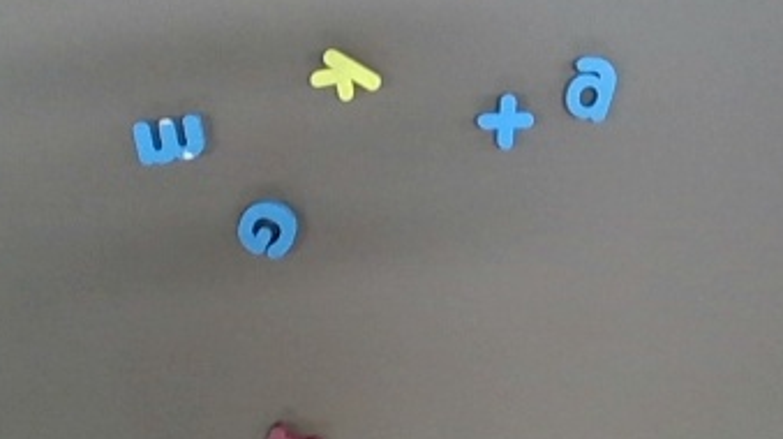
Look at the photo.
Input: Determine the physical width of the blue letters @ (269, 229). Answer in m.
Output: 0.034 m, roughly.
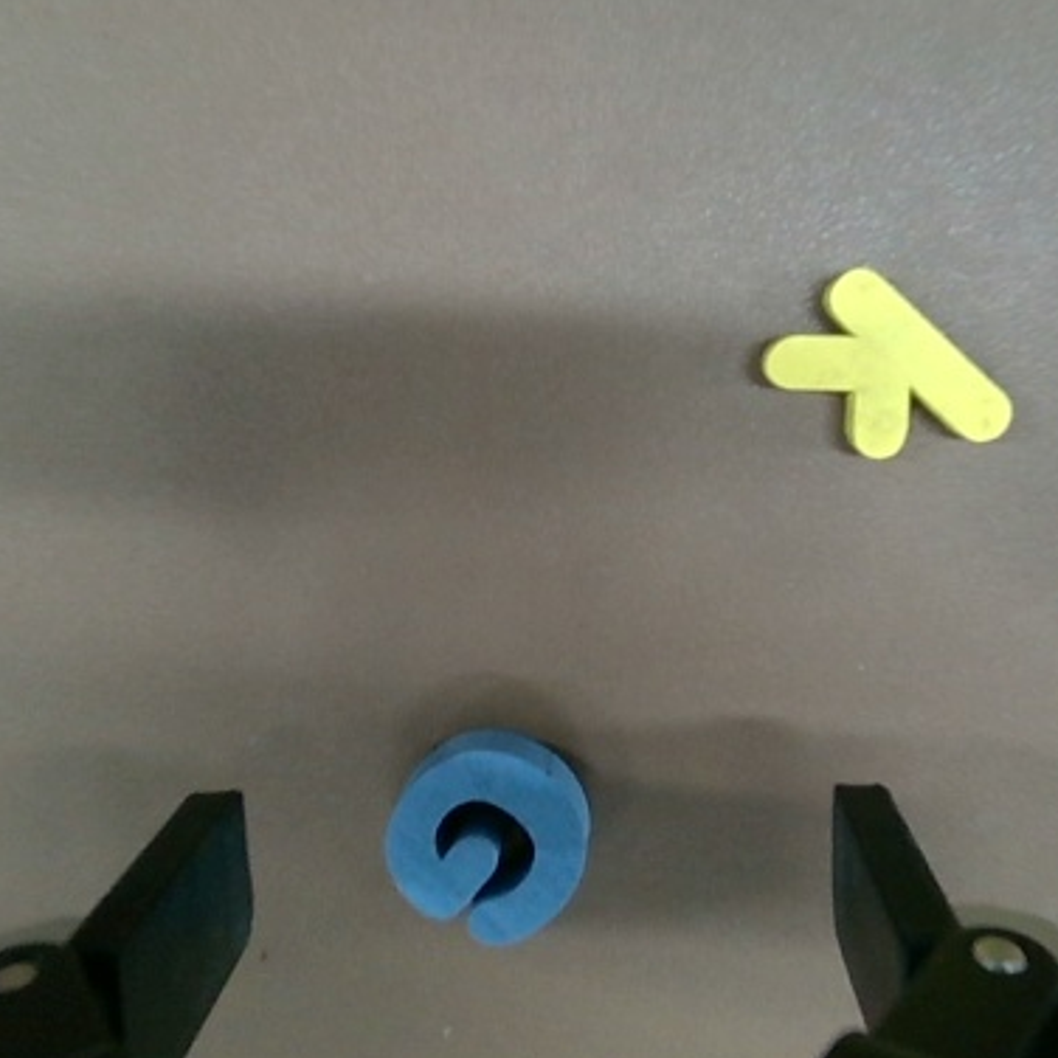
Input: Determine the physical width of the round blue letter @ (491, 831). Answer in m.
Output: 0.032 m, roughly.
